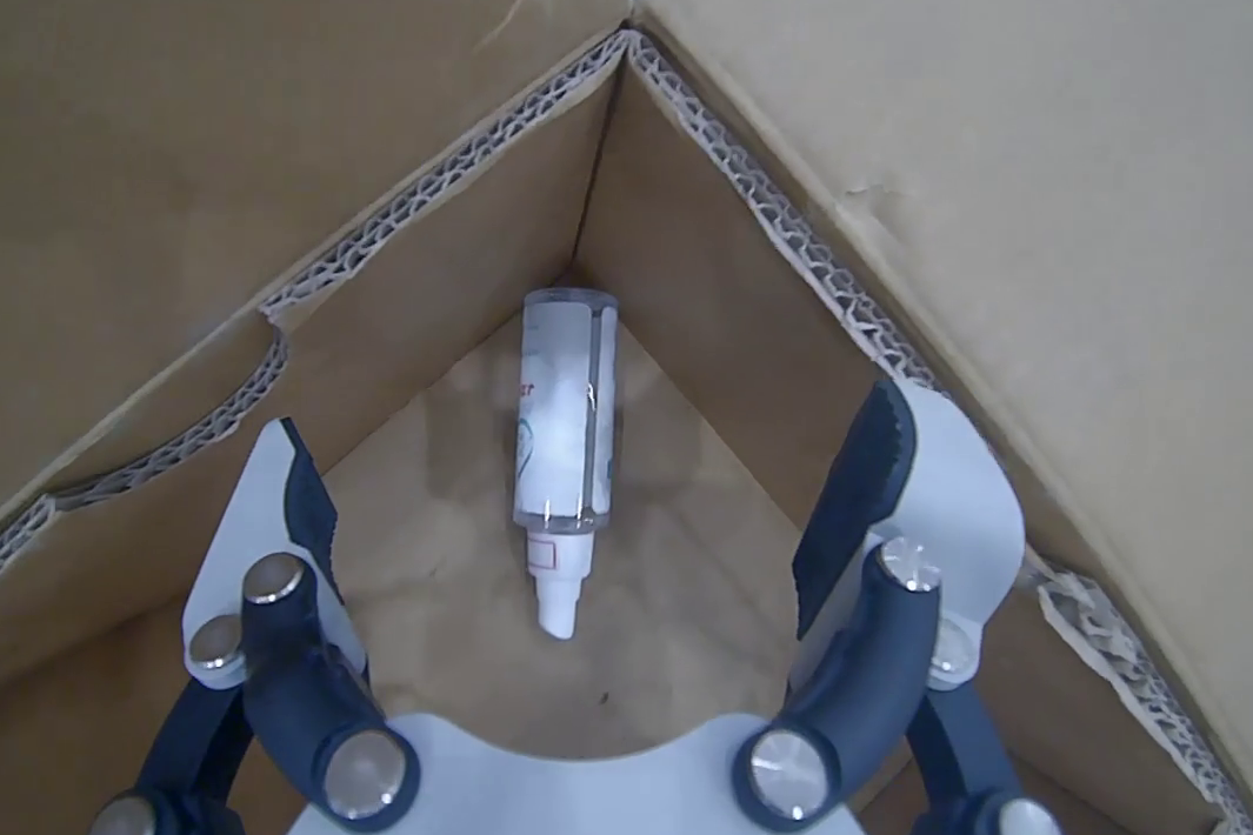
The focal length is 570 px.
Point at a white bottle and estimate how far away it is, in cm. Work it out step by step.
Position in the image: (566, 411)
Edge pixels: (555, 636), (572, 288)
Span in the image = √((572 − 555)² + (636 − 288)²) = 348 px
True span ≈ 13.9 cm
Distance from the camera = focal length × true span / span in the image = 570 × 13.9 / 348 = 22.8 cm
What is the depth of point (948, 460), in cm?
8.5
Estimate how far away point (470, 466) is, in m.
0.250
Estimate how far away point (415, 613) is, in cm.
24.2
